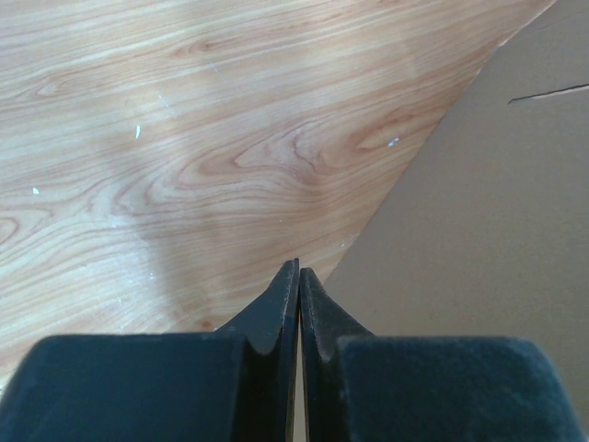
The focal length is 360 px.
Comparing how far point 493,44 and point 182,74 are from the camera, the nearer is point 182,74.
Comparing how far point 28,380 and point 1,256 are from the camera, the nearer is point 28,380.
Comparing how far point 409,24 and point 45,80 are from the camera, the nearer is point 45,80.
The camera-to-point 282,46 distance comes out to 218 mm.
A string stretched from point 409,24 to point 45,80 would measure 221 mm.
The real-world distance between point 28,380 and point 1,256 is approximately 220 mm.
